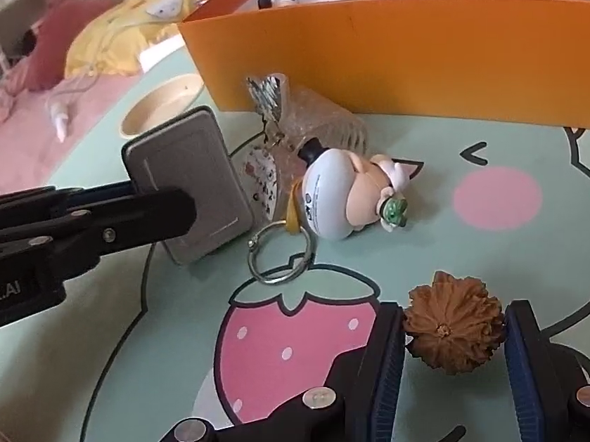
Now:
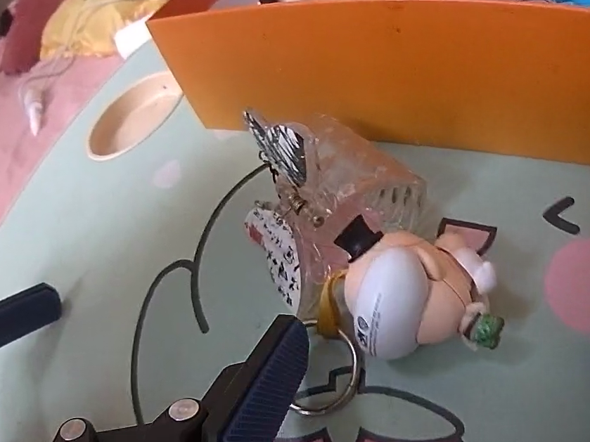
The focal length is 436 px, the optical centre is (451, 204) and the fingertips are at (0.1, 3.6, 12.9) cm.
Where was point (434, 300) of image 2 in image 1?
[356, 185]
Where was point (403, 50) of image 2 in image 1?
[357, 38]
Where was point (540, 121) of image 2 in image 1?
[460, 86]
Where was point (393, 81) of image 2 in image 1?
[353, 62]
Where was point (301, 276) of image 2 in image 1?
[277, 189]
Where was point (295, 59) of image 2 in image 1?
[285, 48]
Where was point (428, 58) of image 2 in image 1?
[376, 42]
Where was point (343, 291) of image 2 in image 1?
[302, 193]
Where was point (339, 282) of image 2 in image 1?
[299, 187]
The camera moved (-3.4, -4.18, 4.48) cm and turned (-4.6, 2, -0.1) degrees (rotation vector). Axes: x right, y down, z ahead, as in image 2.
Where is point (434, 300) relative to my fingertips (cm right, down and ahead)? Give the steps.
Same point in image 1: (356, 185)
Lens distortion: small
Corrected for the turn = (356, 185) rotated by (4.6, -2, 0.1) degrees = (339, 149)
Disparity in y = 149 − 300 = -151 px
Pixels from centre = 149 − 204 = -55 px
Depth = (focal length × move down − pixels from centre × move ahead) ÷ disparity = (436 × (-4.18) − (-55) × 4.48) ÷ (-151) = (-1822.48 − (-246.4)) ÷ (-151) = -1576.08 ÷ (-151) = 10.4 cm
Right of the camera = (x − centre x) × depth ÷ focal length = (434 − 451) × 10.4 ÷ 436 = -0.4 cm
Down from the camera = (y − centre y) × depth ÷ focal length = (300 − 204) × 10.4 ÷ 436 = 2.3 cm
From the fingertips = (right, down, depth) − fingertips = (-0.4, 2.3, 10.4) − (0.1, 3.6, 12.9) = (-0.5, -1.3, -2.5) cm
Would the fingertips close on that exact spot? no
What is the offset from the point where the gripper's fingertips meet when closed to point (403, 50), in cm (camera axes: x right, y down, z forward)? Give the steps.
Same point in image 1: (357, 38)
Lens distortion: too large to triangulate
Depth ≈ 13.0 cm
Right of the camera ≈ -1.5 cm
Down from the camera ≈ -4.8 cm
From the fingertips = (right, down, depth) − fingertips = (-1.5, -4.8, 13.0) − (0.1, 3.6, 12.9) = (-1.6, -8.4, 0.1) cm
Would the fingertips close on that exact spot? no
